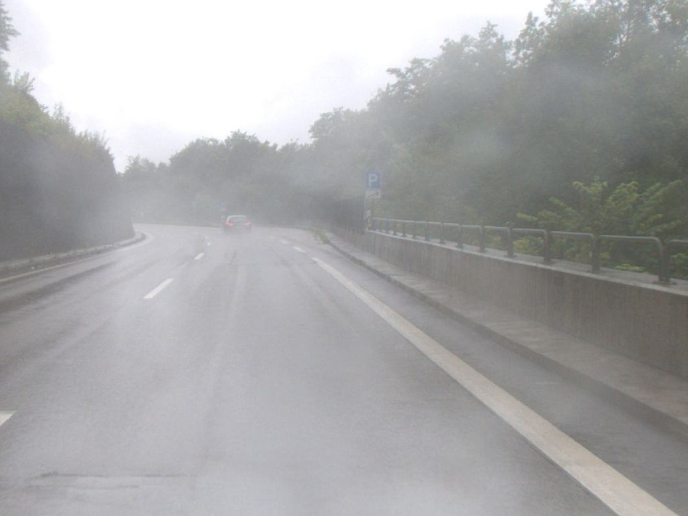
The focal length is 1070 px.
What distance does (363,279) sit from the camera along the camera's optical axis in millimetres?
38819

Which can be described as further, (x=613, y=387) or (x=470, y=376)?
(x=470, y=376)

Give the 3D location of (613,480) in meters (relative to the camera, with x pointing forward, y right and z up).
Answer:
(6.41, 1.56, -1.23)

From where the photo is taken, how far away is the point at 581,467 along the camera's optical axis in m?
6.68

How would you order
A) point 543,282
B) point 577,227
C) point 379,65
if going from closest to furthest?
point 543,282 < point 577,227 < point 379,65

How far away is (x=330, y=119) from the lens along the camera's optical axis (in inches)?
1517

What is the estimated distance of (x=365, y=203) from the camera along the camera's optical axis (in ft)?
127

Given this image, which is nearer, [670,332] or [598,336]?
[670,332]

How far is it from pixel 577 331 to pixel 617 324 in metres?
1.33

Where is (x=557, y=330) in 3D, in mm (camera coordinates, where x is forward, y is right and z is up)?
(13032, 2537, -821)

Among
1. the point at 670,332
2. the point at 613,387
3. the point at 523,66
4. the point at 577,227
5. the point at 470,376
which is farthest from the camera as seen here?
the point at 523,66

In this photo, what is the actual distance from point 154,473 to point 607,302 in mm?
6160

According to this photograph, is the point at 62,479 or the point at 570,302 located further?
the point at 570,302

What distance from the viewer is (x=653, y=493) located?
6.08 metres

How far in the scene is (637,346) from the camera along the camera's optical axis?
10448 millimetres

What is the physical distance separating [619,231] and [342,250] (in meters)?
17.7

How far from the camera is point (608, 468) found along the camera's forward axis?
21.9 feet

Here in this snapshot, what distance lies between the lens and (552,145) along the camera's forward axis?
31.0 m

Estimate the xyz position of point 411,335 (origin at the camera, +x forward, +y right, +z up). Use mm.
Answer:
(38783, 2417, -2624)

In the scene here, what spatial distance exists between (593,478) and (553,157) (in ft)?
75.0

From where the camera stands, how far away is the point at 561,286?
13047 millimetres

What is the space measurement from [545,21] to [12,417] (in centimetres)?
2348

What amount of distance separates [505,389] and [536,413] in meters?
1.00
